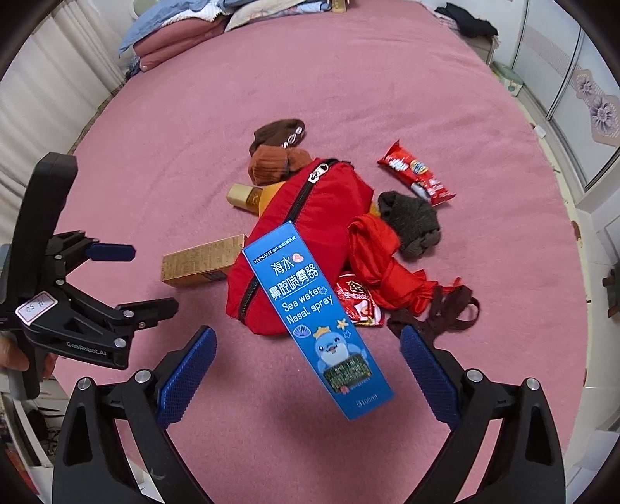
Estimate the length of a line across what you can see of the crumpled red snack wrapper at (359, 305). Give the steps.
Real size ≈ 6.1 cm
Edge pixels: (339, 276), (373, 326)
Apparent size = √((373 − 339)² + (326 − 276)²) = 60 px
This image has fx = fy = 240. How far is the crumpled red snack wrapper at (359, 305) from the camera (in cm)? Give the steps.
Depth = focal length × real size / apparent size = 240 × 6.1 / 60 = 24.4 cm
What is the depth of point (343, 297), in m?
0.223
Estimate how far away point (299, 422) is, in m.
0.215
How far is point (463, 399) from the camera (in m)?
0.061
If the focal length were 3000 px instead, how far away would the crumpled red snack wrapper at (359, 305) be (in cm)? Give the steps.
Depth = focal length × real size / apparent size = 3000 × 6.1 / 60 = 305.0 cm
